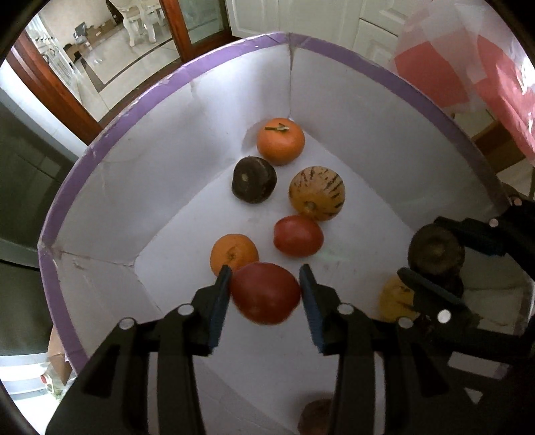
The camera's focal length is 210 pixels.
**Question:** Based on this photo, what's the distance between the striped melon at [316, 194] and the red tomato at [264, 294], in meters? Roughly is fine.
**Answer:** I get 0.09 m.

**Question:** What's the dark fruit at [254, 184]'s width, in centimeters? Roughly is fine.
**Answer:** I'd say 4 cm.

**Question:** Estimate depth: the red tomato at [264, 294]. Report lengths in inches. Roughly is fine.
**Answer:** It's roughly 4 in from the lens.

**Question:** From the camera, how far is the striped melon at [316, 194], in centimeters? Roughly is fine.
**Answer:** Approximately 15 cm.

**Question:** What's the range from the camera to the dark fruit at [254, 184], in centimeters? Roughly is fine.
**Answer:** 17 cm, roughly.

